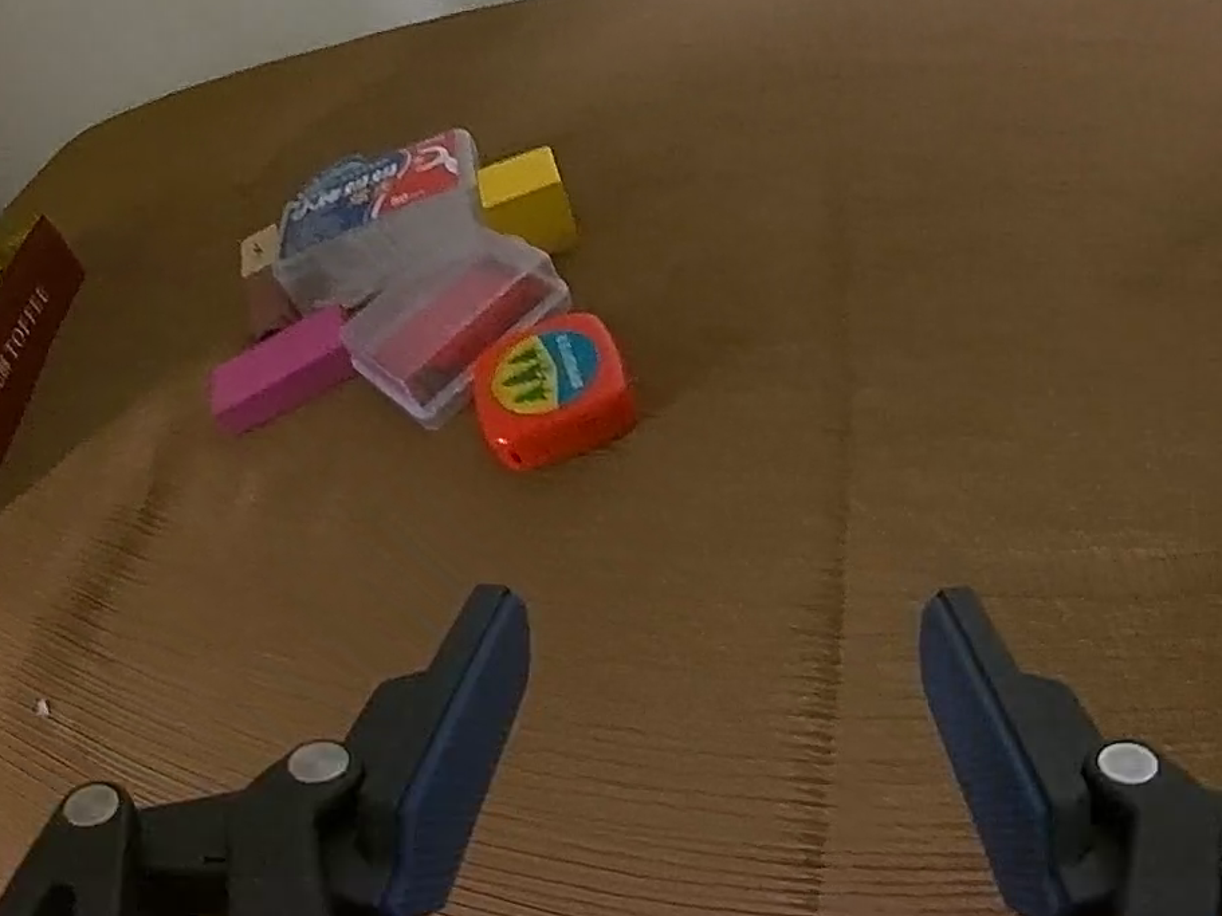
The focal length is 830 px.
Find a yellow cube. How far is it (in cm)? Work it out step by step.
Location: (522, 192)
Opposite edges: (484, 221), (566, 194)
Apparent size = √((566 - 484)² + (221 - 194)²) = 86 px
Actual size ≈ 3.2 cm
Distance = focal length × actual size / apparent size = 830 × 3.2 / 86 = 30.9 cm
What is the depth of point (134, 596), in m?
0.22
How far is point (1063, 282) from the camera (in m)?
0.24
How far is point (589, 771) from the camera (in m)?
0.17
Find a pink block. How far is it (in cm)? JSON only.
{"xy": [299, 362], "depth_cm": 26.5}
